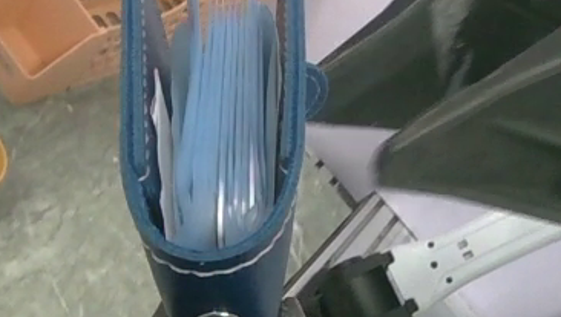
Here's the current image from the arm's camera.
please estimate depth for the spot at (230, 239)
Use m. The depth is 0.084 metres.
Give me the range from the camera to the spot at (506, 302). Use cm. Somewhere near 87.0 centimetres.
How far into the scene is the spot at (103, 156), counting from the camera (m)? Its depth is about 0.652 metres.
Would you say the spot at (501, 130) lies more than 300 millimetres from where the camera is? no
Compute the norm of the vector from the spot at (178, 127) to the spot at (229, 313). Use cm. They're about 2.8 centimetres apart.
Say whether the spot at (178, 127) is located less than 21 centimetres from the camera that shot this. yes
